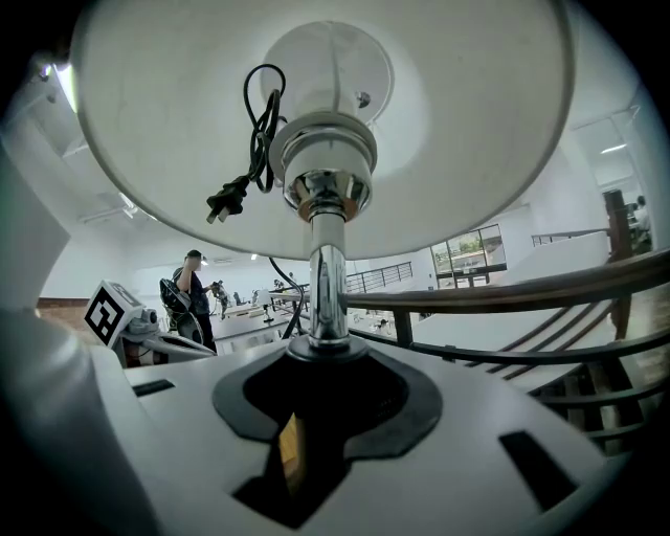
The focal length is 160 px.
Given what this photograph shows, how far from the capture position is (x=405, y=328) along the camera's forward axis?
23.90 inches

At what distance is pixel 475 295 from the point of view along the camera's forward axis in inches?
14.80

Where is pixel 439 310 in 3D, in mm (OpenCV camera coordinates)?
(362, 157, 479)

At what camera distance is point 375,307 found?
73.7cm

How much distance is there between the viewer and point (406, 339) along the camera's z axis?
604 millimetres

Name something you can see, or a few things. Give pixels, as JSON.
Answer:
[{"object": "shade", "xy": [461, 126]}, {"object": "chrome stem", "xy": [327, 262]}]

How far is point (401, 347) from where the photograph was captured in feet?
2.047

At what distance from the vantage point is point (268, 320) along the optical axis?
1.826 meters

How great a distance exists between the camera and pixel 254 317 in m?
2.111

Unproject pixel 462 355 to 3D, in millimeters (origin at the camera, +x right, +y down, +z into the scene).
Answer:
(449, 318, 421)

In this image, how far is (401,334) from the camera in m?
0.621
